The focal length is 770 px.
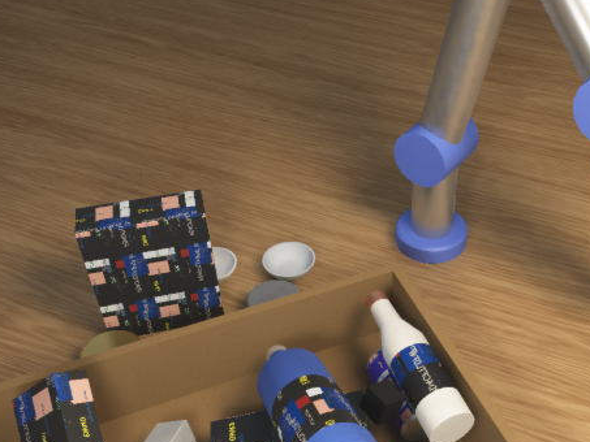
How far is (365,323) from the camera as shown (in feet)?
3.699

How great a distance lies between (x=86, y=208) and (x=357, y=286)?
381 mm

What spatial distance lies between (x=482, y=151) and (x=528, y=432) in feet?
2.174

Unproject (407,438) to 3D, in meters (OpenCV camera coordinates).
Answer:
(0.144, 0.282, 0.979)

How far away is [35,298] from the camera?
1.267m

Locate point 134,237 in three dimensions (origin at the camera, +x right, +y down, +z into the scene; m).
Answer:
(-0.211, 0.022, 1.071)

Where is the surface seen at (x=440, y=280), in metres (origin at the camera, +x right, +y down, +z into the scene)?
(0.236, 0.096, 1.230)

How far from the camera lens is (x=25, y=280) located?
1.301 meters

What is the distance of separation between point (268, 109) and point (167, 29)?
0.473 metres

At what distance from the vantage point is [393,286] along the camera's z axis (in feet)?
3.591

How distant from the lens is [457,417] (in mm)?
883

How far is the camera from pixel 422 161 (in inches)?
45.20

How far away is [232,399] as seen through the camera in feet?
3.529

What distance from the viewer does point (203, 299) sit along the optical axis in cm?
116.5

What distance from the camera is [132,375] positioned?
3.377 feet
